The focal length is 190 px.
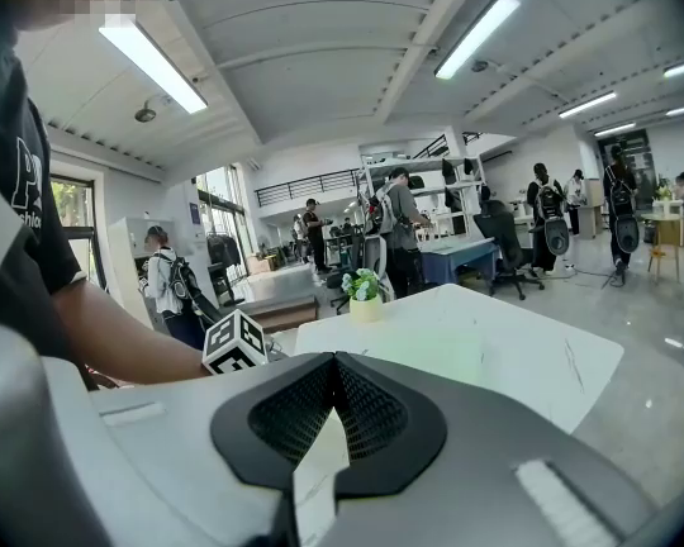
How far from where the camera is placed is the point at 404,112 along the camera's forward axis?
2.505 meters

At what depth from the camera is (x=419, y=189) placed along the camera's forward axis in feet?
7.901

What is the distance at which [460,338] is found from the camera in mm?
453

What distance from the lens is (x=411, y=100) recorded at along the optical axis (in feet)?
7.157

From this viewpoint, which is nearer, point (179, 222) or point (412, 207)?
point (412, 207)

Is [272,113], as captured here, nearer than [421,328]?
No

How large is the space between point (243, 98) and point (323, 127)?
1325 mm

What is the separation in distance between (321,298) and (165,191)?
134.41 inches

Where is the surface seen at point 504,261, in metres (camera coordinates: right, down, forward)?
(1.766, -0.104, 1.719)

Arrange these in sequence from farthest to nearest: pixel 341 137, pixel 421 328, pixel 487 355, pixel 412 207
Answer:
1. pixel 341 137
2. pixel 412 207
3. pixel 421 328
4. pixel 487 355

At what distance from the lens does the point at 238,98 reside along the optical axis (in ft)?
4.771

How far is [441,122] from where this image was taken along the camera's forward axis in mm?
2653

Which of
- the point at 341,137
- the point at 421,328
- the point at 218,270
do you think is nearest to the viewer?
the point at 421,328

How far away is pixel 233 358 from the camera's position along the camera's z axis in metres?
0.211

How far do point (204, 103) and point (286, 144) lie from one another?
1.538 metres

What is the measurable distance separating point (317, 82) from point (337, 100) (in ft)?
1.660

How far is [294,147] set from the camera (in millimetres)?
2574

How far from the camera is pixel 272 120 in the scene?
2128 mm

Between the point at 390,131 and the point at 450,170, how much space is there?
4.115 ft

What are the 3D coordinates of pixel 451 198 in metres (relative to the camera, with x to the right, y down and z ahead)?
(1.559, -1.047, 2.378)

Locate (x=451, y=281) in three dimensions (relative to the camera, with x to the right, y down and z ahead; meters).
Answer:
(1.106, 0.094, 1.791)

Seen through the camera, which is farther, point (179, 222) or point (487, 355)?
point (179, 222)

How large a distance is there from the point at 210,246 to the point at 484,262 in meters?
4.795
